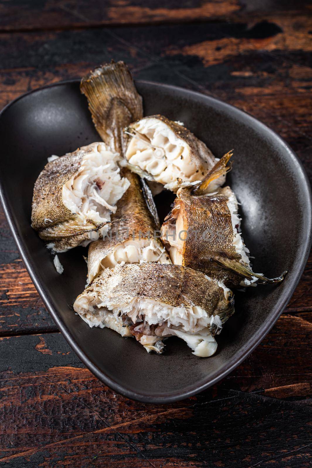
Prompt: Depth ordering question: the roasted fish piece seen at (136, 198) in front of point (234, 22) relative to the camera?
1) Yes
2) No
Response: 1

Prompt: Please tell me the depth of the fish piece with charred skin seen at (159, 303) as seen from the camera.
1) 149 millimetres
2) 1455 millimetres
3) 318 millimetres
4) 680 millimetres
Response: 3

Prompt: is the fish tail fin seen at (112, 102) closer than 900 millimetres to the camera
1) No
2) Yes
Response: 2

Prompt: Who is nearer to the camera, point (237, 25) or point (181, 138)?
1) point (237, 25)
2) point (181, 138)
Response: 2

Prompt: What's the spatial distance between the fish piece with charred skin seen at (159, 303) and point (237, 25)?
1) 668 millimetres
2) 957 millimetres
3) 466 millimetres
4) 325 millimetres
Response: 4

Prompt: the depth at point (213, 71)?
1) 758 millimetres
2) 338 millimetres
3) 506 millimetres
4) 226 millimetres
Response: 3

